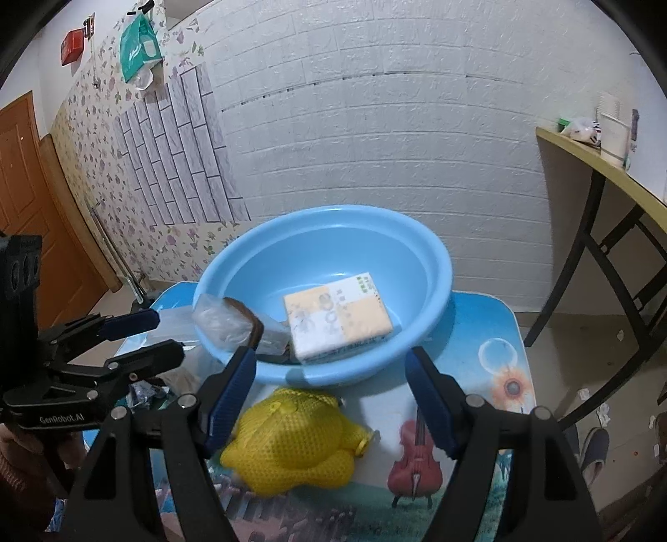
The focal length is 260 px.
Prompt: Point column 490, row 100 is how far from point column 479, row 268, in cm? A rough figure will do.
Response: 51 centimetres

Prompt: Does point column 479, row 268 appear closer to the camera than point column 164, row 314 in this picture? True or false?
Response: false

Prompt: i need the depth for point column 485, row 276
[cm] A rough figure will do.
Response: 73 centimetres

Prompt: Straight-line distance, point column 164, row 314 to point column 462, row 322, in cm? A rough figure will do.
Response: 40 centimetres

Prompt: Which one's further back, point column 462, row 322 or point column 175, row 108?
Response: point column 175, row 108

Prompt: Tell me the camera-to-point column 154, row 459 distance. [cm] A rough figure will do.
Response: 18 centimetres

